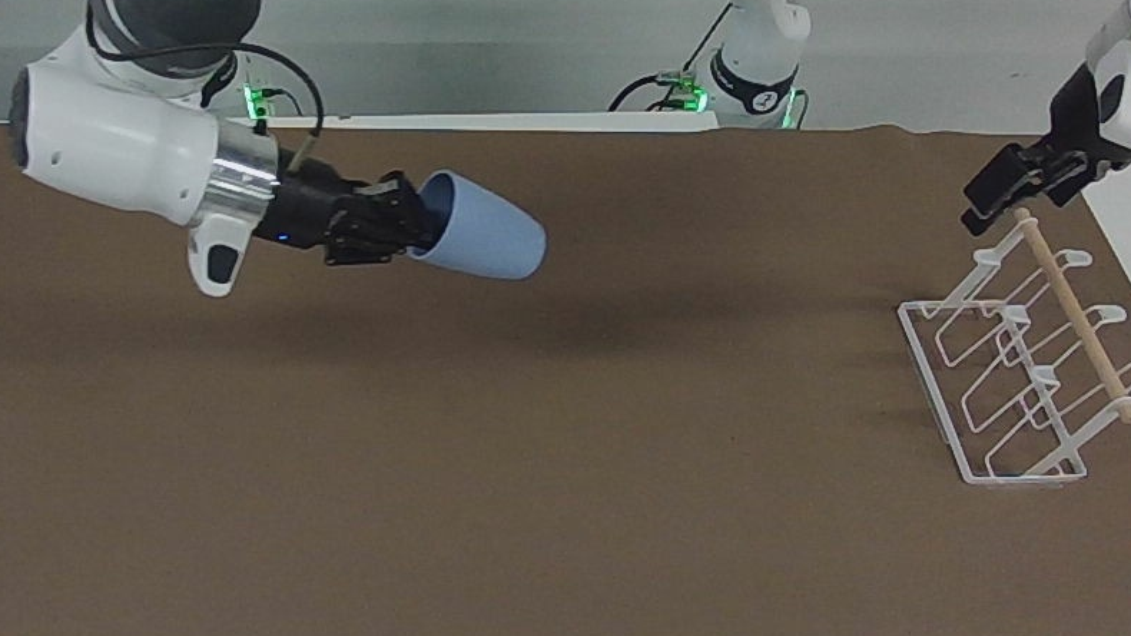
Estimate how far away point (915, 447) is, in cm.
96.4
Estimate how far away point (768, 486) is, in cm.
94.0
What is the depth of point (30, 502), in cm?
91.4
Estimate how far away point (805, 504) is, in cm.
92.5
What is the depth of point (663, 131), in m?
1.247
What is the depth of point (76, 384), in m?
0.993
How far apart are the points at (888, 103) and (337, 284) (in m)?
1.567
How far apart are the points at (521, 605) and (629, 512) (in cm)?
15.0
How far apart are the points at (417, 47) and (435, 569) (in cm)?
130.5
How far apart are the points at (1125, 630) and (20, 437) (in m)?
1.143
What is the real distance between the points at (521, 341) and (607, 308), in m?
0.117
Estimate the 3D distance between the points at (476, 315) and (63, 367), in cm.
48.0
